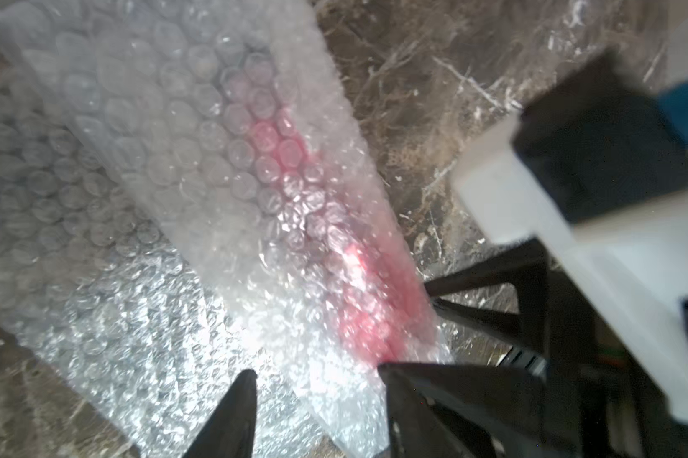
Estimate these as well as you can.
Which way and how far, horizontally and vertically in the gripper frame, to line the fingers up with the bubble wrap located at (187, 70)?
6.2 cm left, then 9.0 cm up
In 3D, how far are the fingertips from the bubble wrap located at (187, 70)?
13.9 cm
